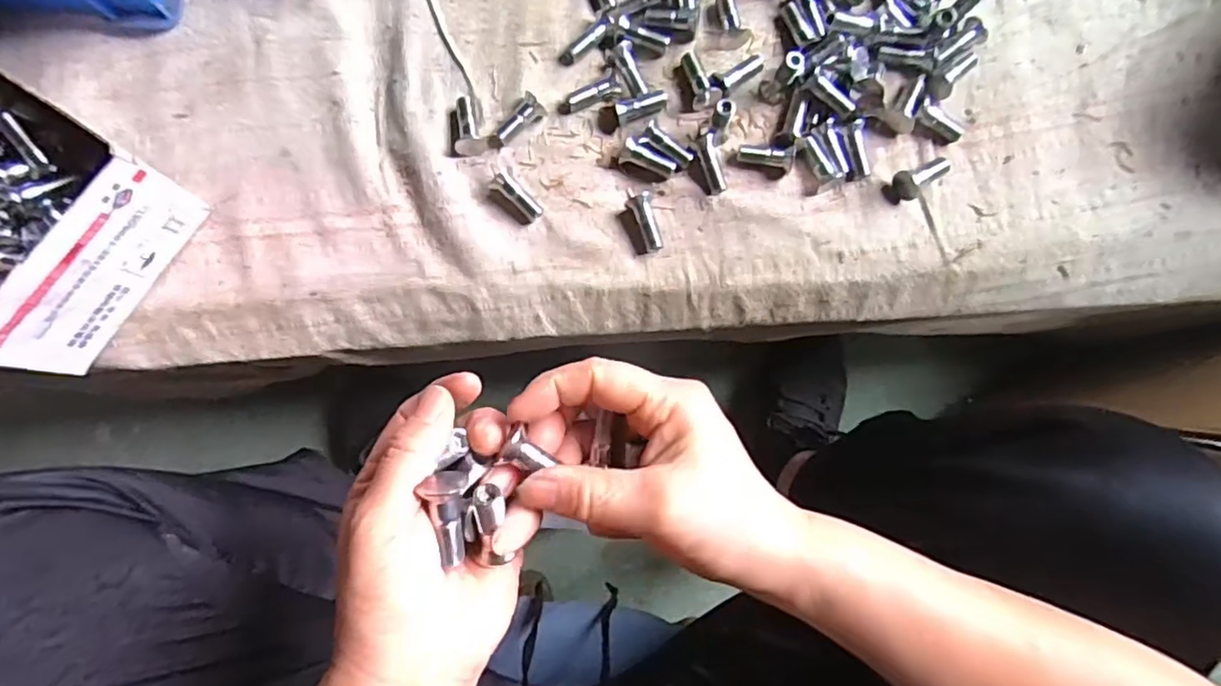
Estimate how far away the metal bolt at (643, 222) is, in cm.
39.2
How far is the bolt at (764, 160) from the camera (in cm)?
39.6
